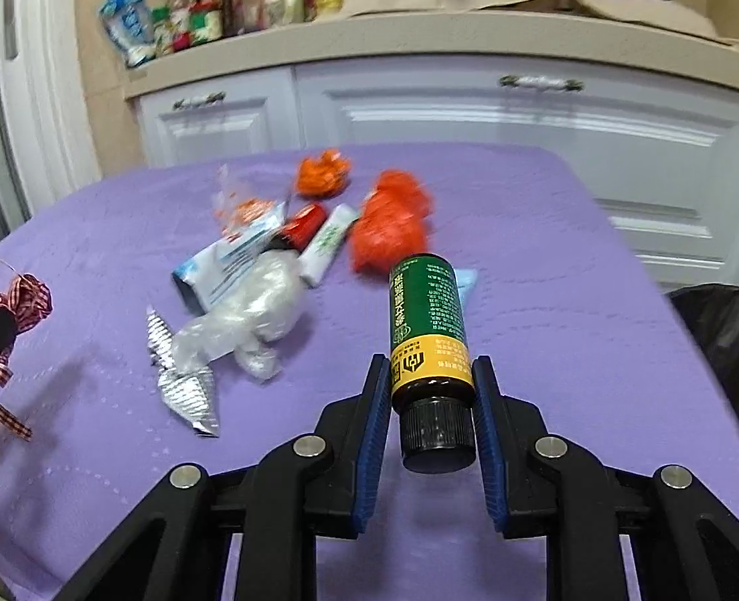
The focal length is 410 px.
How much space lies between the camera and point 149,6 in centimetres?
65.8

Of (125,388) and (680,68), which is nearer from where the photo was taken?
(125,388)

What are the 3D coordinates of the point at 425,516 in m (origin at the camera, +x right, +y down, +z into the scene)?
(0.018, 0.079, 0.136)

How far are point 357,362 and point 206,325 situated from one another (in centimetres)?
7.6

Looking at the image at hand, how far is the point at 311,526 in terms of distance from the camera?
68 mm

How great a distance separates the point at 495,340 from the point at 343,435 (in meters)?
0.133

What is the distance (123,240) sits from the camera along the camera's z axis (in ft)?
1.194

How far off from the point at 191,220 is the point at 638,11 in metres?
0.744

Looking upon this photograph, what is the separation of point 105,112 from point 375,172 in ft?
2.178

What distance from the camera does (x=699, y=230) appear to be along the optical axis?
0.530m

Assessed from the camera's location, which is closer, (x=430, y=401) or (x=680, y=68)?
(x=430, y=401)

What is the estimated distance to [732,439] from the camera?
0.123 m

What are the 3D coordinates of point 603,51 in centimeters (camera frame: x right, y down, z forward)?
(30.6, -33.6, 41.7)

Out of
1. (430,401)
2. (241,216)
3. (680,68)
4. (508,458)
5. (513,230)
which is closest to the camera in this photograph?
(508,458)

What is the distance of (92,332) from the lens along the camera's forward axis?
9.67 inches

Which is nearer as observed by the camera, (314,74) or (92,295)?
(92,295)

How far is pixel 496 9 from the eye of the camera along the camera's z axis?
1.569ft

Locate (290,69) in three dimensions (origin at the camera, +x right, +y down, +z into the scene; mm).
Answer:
(-140, -366, 586)

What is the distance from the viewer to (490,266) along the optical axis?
0.253 metres

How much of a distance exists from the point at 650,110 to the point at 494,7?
283 mm

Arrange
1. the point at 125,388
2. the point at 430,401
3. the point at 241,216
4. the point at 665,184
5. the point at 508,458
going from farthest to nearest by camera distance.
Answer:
the point at 665,184 > the point at 241,216 > the point at 125,388 > the point at 430,401 > the point at 508,458

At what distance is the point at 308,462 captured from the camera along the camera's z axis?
7.6 cm

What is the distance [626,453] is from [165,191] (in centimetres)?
53.2
